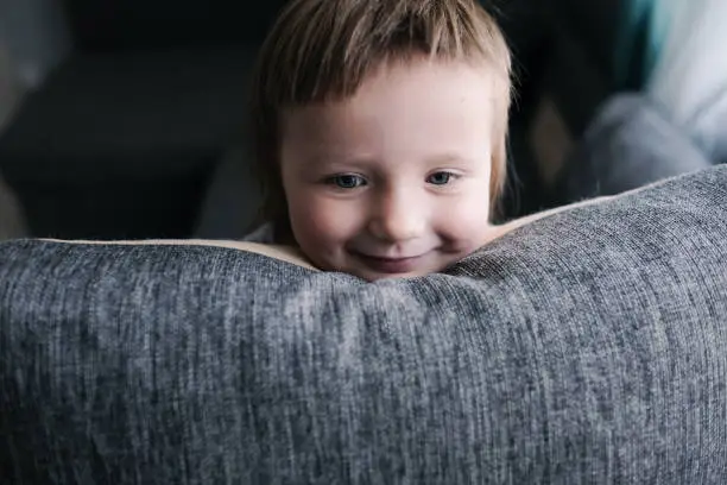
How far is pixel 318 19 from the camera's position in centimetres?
71

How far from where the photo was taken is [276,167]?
2.71 ft

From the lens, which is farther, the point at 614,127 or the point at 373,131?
the point at 614,127

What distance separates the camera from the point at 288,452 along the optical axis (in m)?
0.47

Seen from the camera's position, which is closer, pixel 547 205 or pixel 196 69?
pixel 547 205

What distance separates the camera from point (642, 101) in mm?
1086

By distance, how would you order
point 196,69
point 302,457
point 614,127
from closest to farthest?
point 302,457 < point 614,127 < point 196,69

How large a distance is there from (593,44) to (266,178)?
653mm

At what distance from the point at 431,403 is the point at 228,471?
110 mm

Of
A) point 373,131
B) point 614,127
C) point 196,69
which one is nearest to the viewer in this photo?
point 373,131

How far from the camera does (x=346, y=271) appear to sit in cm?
73

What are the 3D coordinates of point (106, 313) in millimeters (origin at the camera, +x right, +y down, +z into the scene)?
(-134, 37, 482)

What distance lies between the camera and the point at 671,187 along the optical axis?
0.61m

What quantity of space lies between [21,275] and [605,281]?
321 millimetres

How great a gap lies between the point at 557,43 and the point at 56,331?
1119 mm

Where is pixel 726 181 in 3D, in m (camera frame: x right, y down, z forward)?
(0.24, -0.04, 0.61)

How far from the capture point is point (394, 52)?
0.67 metres

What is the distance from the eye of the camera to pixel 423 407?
0.48 metres

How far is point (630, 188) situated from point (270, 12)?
40.5 inches

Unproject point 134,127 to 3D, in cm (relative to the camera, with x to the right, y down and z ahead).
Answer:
(-37, -18, 149)

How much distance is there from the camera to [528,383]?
487mm

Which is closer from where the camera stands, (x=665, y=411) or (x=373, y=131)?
(x=665, y=411)

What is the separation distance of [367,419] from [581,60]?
1.01 m
